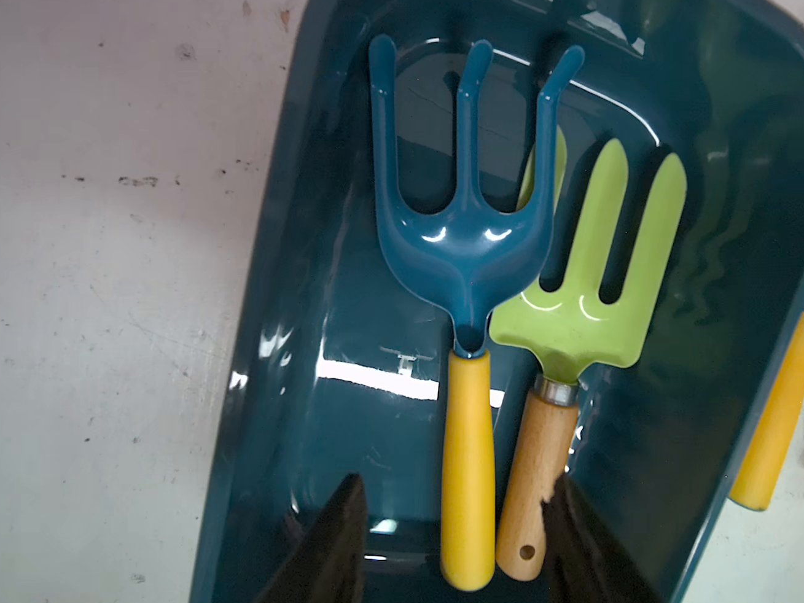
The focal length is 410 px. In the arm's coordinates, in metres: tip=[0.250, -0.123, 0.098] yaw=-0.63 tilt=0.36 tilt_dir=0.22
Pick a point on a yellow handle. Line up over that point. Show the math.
Yellow handle: pixel (467, 465)
Spot straight below the gripper: (404, 350)
Gap right in the picture ≈ 0.023 m
Gap up in the picture ≈ -0.044 m
Picture right, in the arm's axes = (cos(yaw), sin(yaw)) = (cos(-0.63), sin(-0.63)) = (0.808, -0.589)
Picture up, in the arm's axes = (-sin(yaw), cos(yaw)) = (0.589, 0.808)
Move = gap right × picture right + gap up × picture up = 0.023 × (0.808, -0.589) + (-0.044) × (0.589, 0.808) = (-0.007, -0.049) m
Target = tip + move = (0.250, -0.123) + (-0.007, -0.049) = (0.243, -0.172) m
Length of the move = √((-0.007)² + (-0.049)²) = 0.049 m
Lined up to begin with (within 0.02 m)? 0.049 ≥ 0.02, so no
